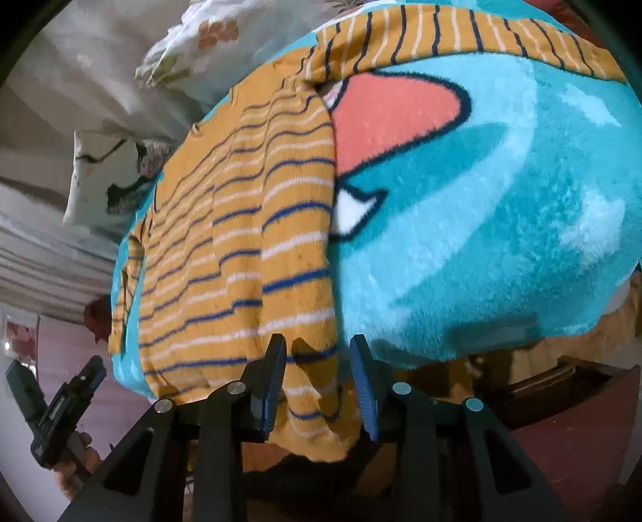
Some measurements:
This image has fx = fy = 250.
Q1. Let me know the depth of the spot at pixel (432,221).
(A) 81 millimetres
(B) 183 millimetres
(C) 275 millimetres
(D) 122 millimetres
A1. (D)

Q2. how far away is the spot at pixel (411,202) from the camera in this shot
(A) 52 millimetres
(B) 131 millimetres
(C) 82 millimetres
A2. (B)

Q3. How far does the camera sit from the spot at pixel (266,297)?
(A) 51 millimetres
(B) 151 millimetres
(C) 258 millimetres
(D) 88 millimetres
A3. (B)

